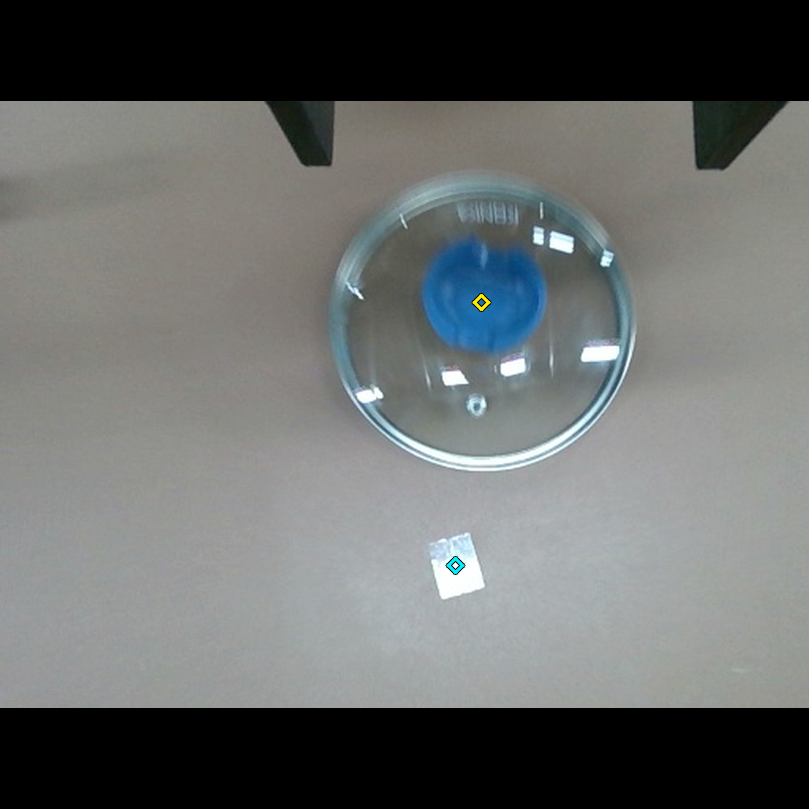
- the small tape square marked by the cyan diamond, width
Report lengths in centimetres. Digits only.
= 2.6
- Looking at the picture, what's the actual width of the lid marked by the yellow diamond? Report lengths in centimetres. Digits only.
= 17.5
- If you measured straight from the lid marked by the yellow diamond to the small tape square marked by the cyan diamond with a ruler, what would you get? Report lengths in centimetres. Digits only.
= 14.2
